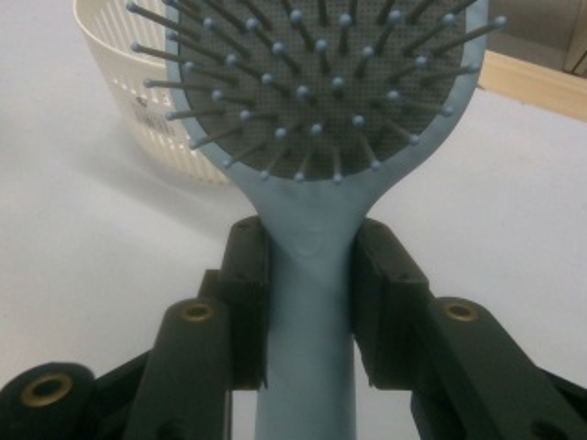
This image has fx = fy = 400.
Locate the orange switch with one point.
Orange switch not found
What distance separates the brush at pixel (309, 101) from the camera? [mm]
83 millimeters
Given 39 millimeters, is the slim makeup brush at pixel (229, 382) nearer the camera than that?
Not in view
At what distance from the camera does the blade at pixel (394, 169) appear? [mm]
Not found
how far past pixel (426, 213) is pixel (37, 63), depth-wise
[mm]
75 millimeters
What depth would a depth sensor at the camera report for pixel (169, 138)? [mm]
253 millimeters
